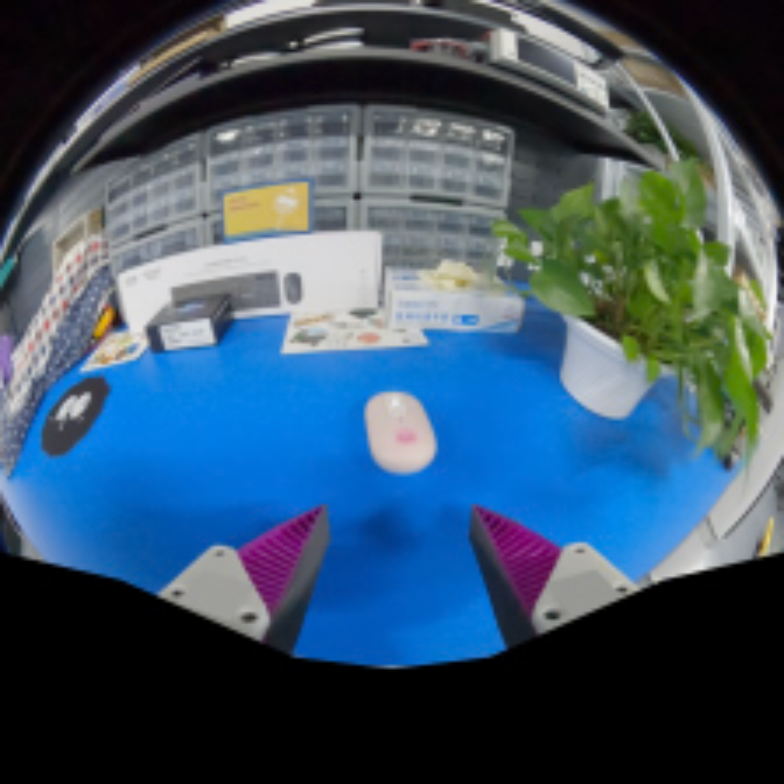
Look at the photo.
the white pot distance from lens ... 31.4 centimetres.
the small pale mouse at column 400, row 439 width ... 5.6 centimetres.
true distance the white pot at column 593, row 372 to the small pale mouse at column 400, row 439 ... 25.2 centimetres.
